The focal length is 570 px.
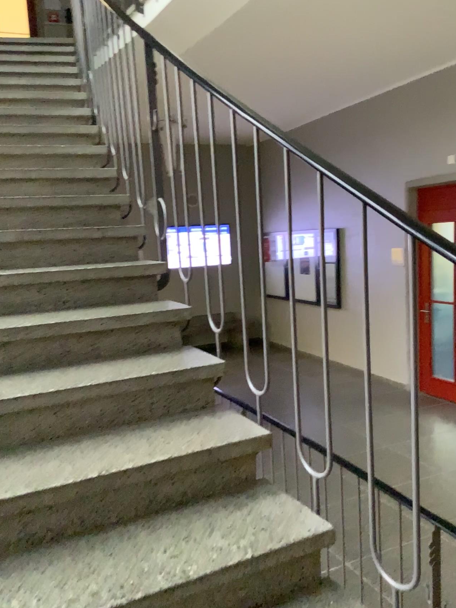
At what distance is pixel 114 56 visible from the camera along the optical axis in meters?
3.02

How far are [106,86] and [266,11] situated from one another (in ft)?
5.44

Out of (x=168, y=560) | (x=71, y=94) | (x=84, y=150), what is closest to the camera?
(x=168, y=560)

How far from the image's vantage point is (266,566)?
1.35 m

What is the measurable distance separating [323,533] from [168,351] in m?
0.90

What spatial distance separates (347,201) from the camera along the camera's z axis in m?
1.31

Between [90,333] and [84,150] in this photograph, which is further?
[84,150]

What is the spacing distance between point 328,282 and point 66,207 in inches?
71.1

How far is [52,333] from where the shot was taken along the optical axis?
1972 mm

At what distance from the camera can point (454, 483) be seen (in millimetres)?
4102

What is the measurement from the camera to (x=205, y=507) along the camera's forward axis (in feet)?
5.05

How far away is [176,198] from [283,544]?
54.2 inches

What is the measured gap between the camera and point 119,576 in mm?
1246

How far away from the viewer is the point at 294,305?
1438 mm

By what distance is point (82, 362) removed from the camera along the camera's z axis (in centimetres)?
200

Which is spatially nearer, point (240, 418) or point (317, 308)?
point (317, 308)

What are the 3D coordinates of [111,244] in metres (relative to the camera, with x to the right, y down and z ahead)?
(-0.52, -0.27, 2.57)

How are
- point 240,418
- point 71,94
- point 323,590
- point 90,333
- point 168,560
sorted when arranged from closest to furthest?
point 168,560 → point 323,590 → point 240,418 → point 90,333 → point 71,94

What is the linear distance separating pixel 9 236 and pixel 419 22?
3.57 meters

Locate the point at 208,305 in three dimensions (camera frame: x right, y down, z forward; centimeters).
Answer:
(-7, 1, 206)

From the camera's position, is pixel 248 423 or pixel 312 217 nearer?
pixel 312 217

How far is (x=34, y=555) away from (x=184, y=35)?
4.07 metres

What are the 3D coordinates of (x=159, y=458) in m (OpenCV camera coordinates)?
(-0.18, 0.41, 1.50)
